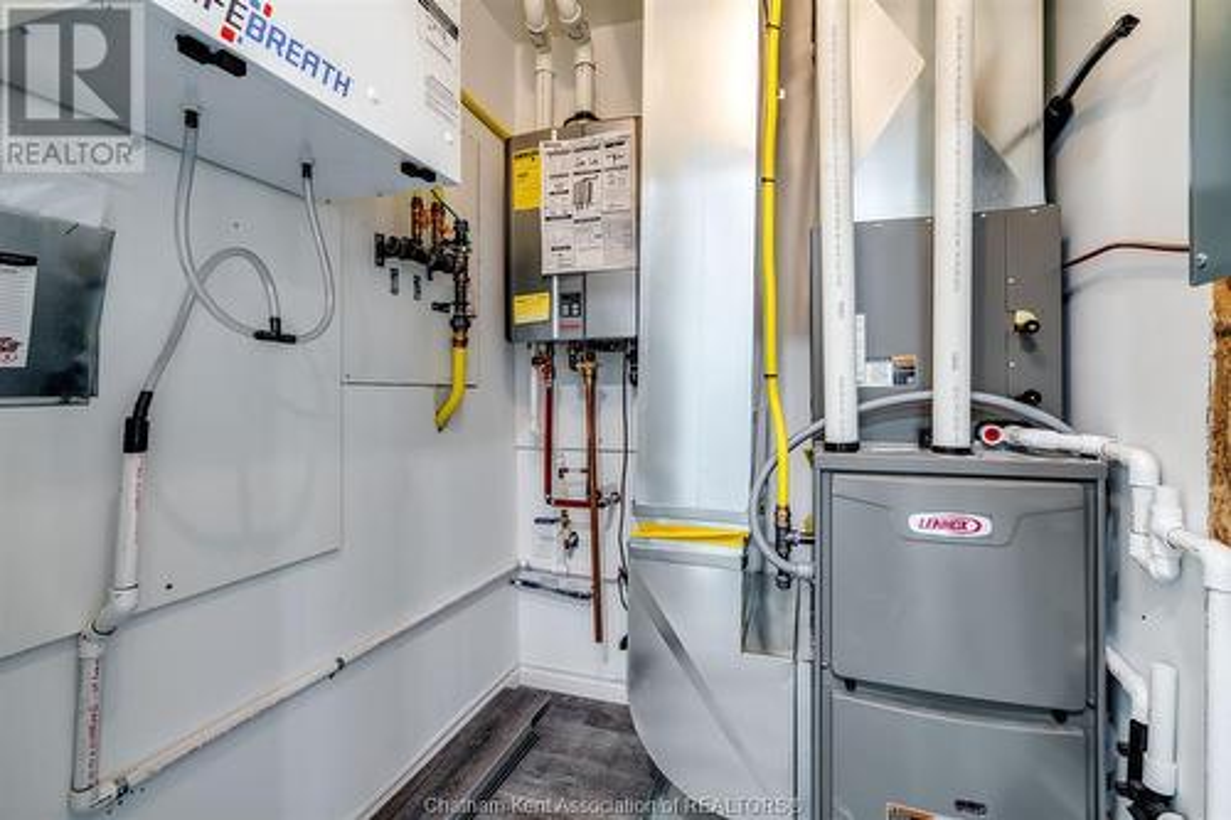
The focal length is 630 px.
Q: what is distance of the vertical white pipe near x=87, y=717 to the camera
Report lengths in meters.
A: 1.01 meters
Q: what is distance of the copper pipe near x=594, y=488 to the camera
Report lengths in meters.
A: 2.07 meters
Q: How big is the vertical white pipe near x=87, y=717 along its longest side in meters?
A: 0.25 meters
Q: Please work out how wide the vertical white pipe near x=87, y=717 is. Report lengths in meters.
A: 0.04 meters
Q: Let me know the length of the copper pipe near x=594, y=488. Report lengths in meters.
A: 0.94 meters
